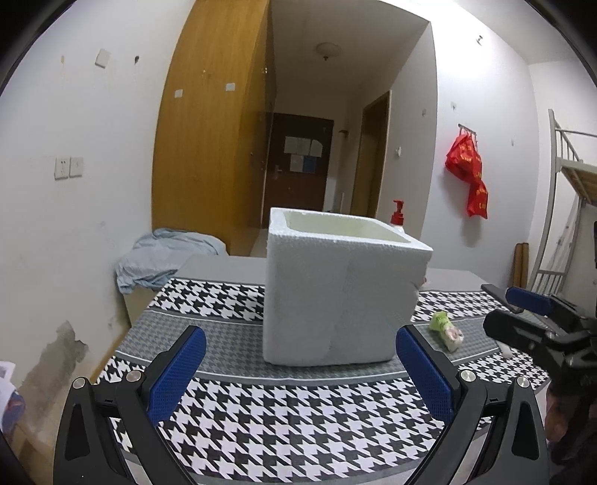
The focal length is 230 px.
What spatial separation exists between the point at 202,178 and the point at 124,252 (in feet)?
2.174

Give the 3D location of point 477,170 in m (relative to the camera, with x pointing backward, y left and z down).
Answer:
(-1.155, -1.232, -0.619)

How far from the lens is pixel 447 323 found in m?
0.311

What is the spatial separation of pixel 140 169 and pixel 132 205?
0.227 meters

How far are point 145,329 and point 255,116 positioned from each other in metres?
1.964

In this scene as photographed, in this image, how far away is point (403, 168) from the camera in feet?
5.420

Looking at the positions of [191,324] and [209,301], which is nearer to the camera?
[191,324]

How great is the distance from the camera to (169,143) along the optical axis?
1.177 meters

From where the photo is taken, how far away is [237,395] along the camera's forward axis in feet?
0.682

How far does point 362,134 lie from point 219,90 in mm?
2027

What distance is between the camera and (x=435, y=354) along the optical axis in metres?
0.078

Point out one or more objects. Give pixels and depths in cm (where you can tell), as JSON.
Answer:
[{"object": "bunk-bed ladder", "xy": [552, 239]}, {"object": "houndstooth tablecloth", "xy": [284, 422], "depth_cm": 18.4}, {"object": "white foam box", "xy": [336, 291], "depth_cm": 22.4}]

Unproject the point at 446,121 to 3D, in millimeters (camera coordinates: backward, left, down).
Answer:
(-1141, -1021, -963)

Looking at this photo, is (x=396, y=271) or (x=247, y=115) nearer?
(x=396, y=271)

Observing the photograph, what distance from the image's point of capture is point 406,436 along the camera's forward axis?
16.4 cm

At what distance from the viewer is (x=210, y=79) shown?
3.446ft

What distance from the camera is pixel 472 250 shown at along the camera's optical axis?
149.9cm

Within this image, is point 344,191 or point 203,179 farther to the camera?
point 344,191
